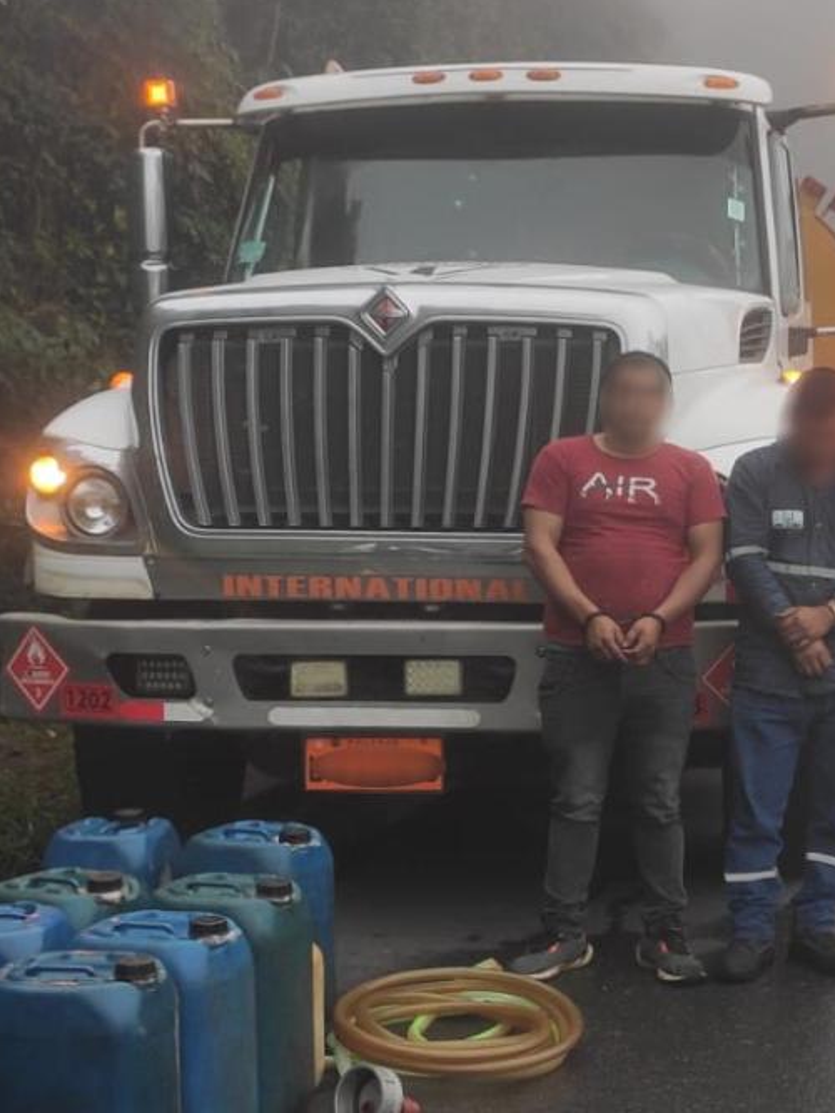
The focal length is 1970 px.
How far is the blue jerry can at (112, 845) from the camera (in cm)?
507.8
